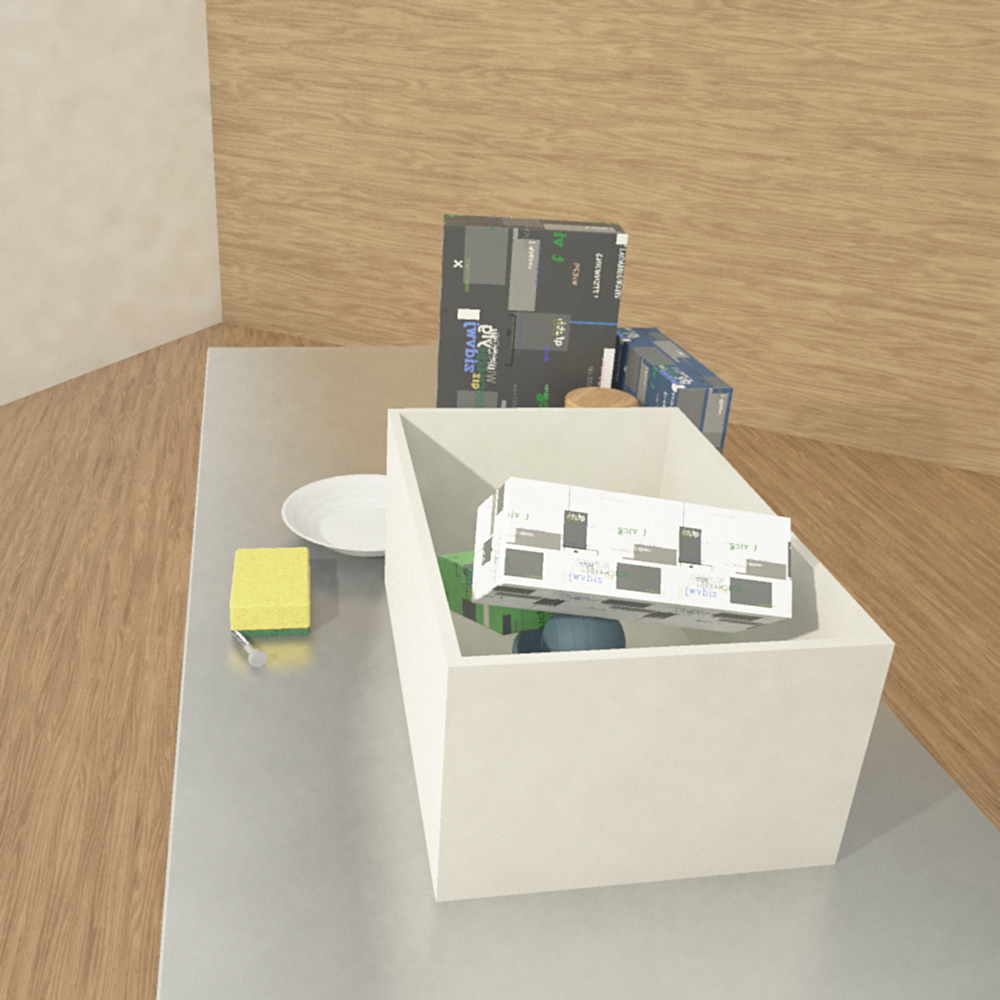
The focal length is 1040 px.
* **foreground pick, the box located at x=631, y=558 vs the sponge located at x=271, y=592:** The box
* **camera-to-bolt located at x=255, y=654 distance:** 0.82m
* **depth at the spot at x=654, y=200:** 3.41m
* **depth of the spot at x=499, y=950:** 0.59m
* **the spot at x=621, y=43-the spot at x=601, y=837 closer to camera:** The spot at x=601, y=837
* **farther item, the spot at x=719, y=175 vs the spot at x=952, y=698:** The spot at x=719, y=175
* **depth of the spot at x=298, y=85:** 3.75m
